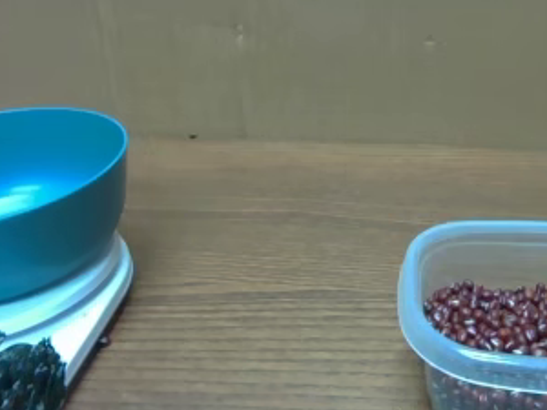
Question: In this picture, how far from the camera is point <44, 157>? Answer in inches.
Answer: 18.0

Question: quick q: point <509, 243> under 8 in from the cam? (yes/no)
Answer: no

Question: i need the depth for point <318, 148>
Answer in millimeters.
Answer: 620

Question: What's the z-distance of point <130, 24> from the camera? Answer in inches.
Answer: 24.4

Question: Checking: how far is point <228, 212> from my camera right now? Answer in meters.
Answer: 0.515

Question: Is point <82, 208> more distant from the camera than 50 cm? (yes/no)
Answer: no

